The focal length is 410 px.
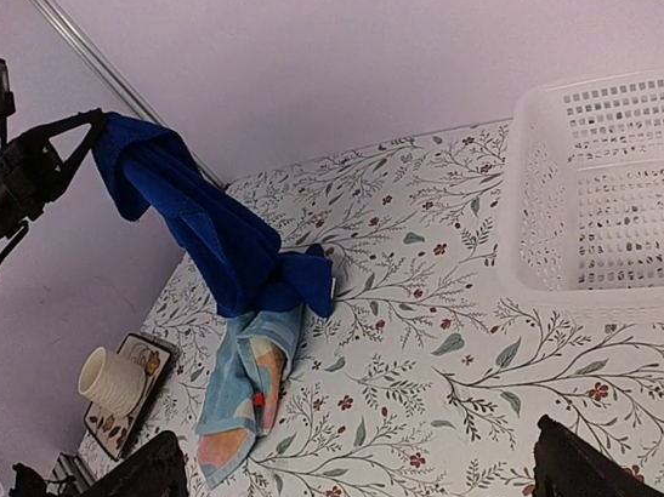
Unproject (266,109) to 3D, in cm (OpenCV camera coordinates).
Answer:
(-12.3, -25.7, 73.4)

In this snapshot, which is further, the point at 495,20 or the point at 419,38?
the point at 419,38

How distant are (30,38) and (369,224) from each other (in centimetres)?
82.7

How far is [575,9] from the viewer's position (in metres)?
0.364

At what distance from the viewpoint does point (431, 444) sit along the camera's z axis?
0.324 m

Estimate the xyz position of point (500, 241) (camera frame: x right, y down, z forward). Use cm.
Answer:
(12.4, -0.5, 28.7)

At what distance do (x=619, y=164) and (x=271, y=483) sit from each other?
0.509 metres

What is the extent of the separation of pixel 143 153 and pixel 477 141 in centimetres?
42.8

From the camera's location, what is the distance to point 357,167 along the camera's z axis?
0.681 meters

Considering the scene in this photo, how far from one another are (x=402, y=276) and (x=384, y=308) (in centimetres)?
4.3

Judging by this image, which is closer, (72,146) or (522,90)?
(522,90)

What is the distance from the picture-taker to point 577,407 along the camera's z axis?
268mm

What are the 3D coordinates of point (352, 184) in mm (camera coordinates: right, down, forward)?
(33, -102, 656)

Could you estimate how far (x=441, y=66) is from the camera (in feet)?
1.704

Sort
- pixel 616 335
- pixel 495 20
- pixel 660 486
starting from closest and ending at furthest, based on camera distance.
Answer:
pixel 660 486
pixel 616 335
pixel 495 20

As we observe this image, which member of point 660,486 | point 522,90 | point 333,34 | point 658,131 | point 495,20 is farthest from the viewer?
point 333,34

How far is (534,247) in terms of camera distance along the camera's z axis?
302 mm

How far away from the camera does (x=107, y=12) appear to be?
25.80 inches

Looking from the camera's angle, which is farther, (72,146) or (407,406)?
(72,146)

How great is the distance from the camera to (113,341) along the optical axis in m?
0.809

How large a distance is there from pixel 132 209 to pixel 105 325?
561 millimetres

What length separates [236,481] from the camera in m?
0.412

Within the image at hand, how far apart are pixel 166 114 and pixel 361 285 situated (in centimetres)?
65.1
